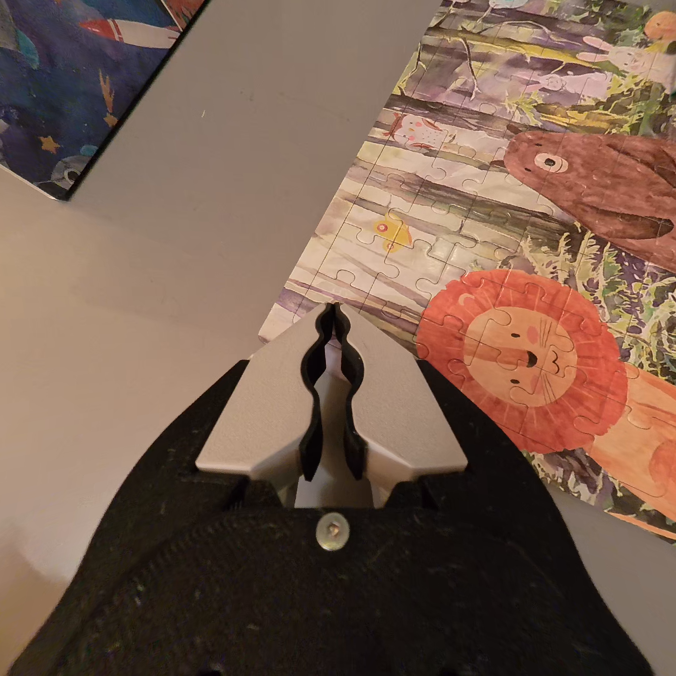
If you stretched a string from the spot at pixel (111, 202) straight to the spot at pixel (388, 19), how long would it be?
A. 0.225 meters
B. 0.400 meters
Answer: A
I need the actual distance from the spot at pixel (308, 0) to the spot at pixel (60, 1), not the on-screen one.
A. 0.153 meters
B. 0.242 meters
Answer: A
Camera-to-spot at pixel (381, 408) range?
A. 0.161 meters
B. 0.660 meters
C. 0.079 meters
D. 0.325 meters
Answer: C
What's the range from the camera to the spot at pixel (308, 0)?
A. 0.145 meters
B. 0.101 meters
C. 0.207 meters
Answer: C
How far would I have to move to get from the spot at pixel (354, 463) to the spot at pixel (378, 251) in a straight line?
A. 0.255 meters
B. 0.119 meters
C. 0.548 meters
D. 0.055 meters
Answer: B
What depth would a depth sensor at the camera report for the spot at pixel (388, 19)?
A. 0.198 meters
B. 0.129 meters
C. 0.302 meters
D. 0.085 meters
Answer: A
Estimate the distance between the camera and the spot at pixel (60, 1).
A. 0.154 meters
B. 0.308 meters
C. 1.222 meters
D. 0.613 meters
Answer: A
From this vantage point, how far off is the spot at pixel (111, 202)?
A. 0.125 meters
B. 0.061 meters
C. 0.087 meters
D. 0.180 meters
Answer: D
